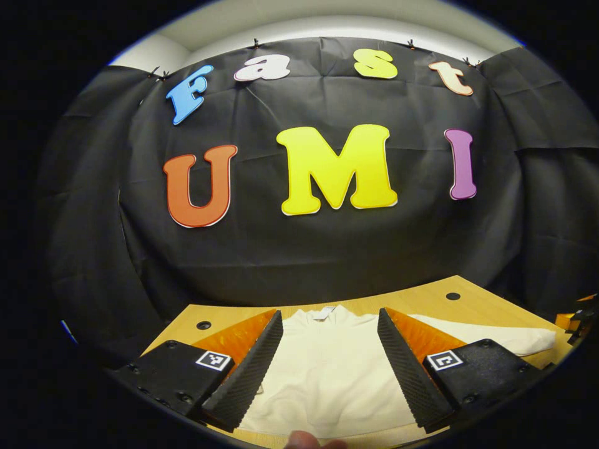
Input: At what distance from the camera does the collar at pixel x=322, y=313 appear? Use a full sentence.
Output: Relative to the camera, the collar at pixel x=322, y=313 sits at a depth of 543 mm.
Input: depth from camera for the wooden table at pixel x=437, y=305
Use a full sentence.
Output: From the lens, the wooden table at pixel x=437, y=305 is about 452 mm away.
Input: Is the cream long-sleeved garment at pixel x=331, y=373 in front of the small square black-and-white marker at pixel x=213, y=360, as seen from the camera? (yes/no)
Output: No
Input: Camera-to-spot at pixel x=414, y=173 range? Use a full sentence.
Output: Judging by eye, the spot at pixel x=414, y=173 is 541 mm from the camera.
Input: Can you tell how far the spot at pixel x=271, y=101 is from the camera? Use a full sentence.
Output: Judging by eye, the spot at pixel x=271, y=101 is 561 mm from the camera.
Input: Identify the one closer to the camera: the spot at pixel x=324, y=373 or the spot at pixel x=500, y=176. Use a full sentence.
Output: The spot at pixel x=324, y=373 and the spot at pixel x=500, y=176 differ in depth, and the closer of them is the spot at pixel x=324, y=373.
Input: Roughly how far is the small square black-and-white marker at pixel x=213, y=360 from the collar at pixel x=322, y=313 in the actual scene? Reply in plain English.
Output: Straight-line distance, the small square black-and-white marker at pixel x=213, y=360 to the collar at pixel x=322, y=313: 546 mm.
